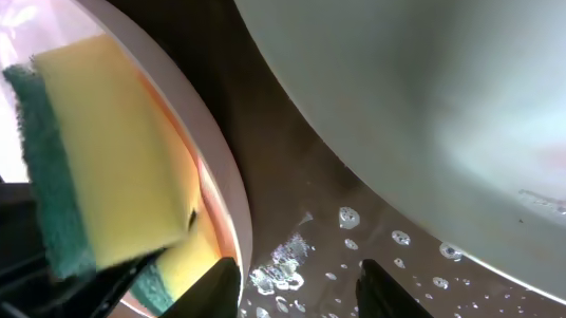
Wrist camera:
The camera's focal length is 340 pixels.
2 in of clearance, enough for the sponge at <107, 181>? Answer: Yes
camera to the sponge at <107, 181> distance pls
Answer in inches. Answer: 3.6 in
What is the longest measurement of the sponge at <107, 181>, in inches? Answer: 2.5 in
